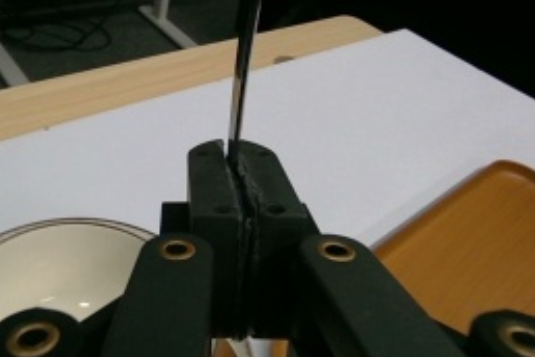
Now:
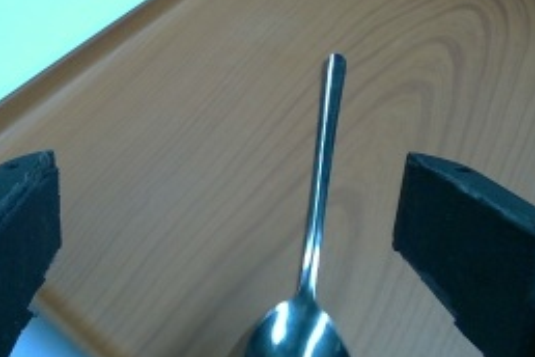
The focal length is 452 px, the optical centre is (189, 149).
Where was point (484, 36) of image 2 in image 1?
out of view
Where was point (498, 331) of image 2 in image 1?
on the gripper
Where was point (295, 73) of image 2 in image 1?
hidden
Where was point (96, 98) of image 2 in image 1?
hidden
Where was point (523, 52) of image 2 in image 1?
out of view
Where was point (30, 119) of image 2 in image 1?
hidden
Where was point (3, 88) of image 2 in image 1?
hidden
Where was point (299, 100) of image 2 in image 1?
hidden
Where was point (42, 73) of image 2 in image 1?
hidden
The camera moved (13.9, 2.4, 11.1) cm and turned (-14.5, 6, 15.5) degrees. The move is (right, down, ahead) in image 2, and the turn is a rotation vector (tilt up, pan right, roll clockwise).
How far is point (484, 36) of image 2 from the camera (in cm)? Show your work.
Same point in image 1: out of view, so can't triangulate
Estimated depth ≈ 26.9 cm
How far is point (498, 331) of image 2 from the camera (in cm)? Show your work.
Same point in image 1: it moves with the camera, so can't triangulate
Estimated depth ≈ 7.0 cm
